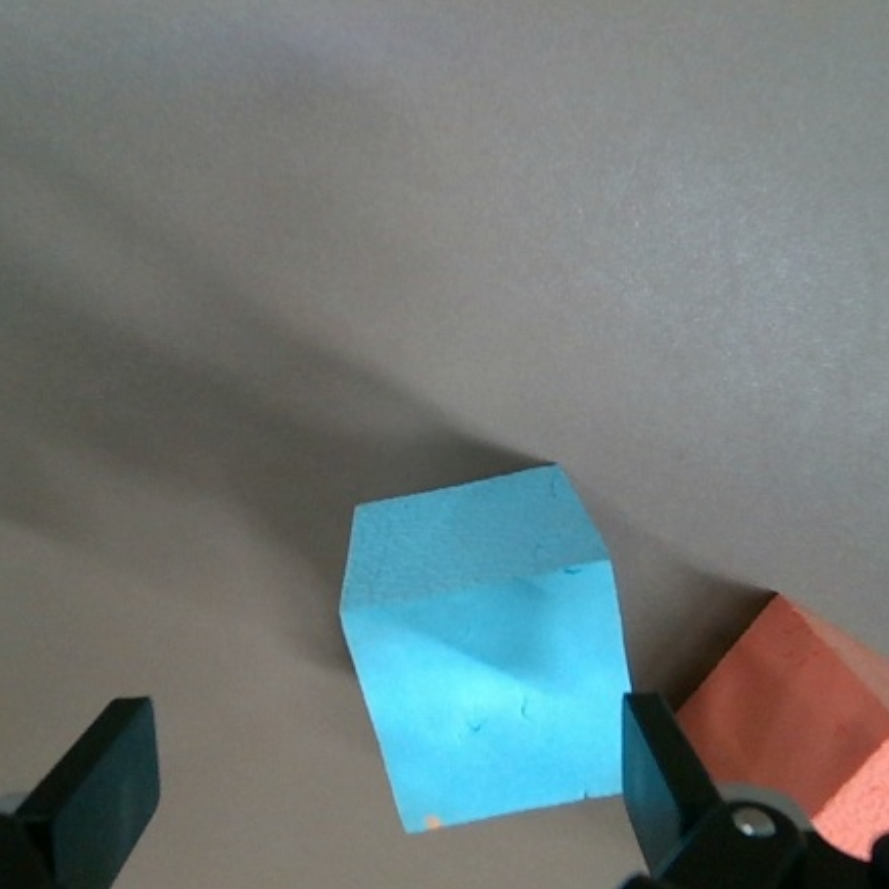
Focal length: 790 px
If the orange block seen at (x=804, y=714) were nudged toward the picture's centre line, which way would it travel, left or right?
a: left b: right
a
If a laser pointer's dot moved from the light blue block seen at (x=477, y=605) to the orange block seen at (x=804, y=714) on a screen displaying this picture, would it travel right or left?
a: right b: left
a
